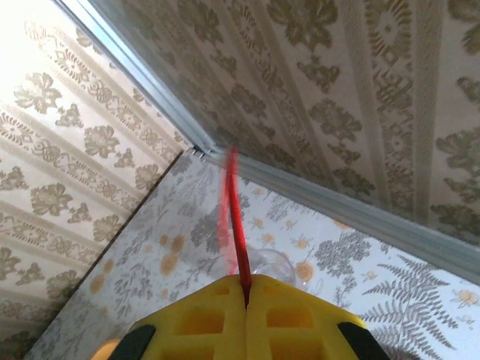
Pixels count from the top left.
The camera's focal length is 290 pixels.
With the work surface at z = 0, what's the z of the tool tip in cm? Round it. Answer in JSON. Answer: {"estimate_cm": 33}
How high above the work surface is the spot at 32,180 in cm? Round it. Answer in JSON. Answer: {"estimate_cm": 20}
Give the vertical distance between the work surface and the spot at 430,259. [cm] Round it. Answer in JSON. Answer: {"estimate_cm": 0}
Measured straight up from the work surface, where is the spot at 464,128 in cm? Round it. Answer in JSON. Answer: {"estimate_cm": 19}
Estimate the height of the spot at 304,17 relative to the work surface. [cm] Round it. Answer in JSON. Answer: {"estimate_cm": 29}
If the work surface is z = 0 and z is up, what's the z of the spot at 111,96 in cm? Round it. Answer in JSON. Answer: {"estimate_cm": 20}
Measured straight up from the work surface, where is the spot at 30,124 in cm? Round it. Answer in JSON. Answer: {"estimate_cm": 27}
